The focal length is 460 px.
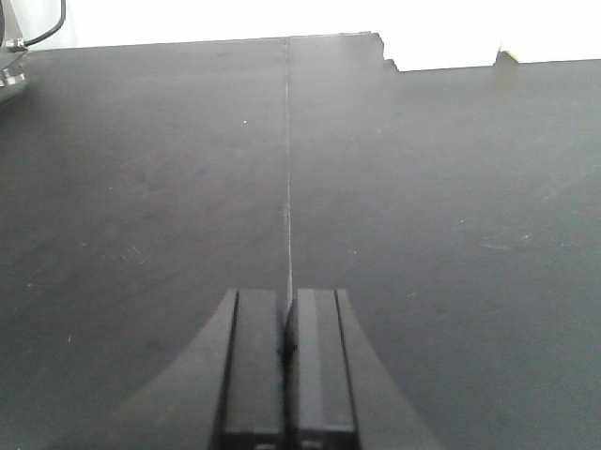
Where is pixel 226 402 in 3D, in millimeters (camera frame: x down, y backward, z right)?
(33, -77, -10)

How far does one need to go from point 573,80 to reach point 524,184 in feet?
0.864

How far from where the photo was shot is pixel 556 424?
22.2 centimetres

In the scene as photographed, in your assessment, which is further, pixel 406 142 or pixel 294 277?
pixel 406 142

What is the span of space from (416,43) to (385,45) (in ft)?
0.251

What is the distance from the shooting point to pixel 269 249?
0.339 m

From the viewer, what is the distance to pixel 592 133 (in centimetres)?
45.5

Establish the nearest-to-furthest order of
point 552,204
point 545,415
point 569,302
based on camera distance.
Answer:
point 545,415 → point 569,302 → point 552,204

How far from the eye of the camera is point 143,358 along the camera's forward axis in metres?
0.265

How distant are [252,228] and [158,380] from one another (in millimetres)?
283

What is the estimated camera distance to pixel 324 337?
9.3cm

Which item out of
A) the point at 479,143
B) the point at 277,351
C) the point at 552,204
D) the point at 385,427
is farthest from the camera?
the point at 479,143

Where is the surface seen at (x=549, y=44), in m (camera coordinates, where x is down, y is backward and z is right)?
(-0.206, -0.604, 0.336)

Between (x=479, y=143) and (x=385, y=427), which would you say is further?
(x=479, y=143)

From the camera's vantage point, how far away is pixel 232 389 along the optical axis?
81 mm

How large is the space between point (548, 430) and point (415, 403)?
0.201 ft

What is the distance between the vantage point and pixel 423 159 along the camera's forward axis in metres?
0.431

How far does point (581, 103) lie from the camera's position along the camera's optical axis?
511 mm

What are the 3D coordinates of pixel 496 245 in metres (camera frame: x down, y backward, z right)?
(0.029, -0.329, 0.146)

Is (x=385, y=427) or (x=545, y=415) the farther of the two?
(x=545, y=415)

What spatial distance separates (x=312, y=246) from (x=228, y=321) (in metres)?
0.243

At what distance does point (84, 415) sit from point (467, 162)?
355 millimetres

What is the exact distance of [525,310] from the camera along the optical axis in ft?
0.917
